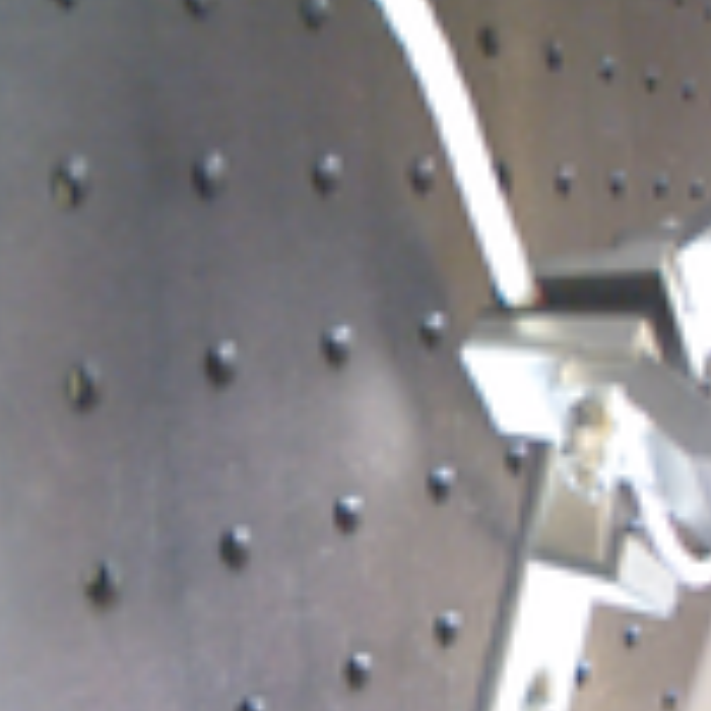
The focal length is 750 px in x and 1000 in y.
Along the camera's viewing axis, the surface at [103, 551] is 0.114 m out.
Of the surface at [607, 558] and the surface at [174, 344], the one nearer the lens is the surface at [174, 344].
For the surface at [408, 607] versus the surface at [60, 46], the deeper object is the surface at [408, 607].
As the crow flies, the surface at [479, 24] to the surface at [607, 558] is 0.096 m.
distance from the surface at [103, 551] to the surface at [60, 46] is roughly 0.062 m
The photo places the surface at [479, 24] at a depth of 0.166 m.
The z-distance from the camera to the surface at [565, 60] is 0.186 m.
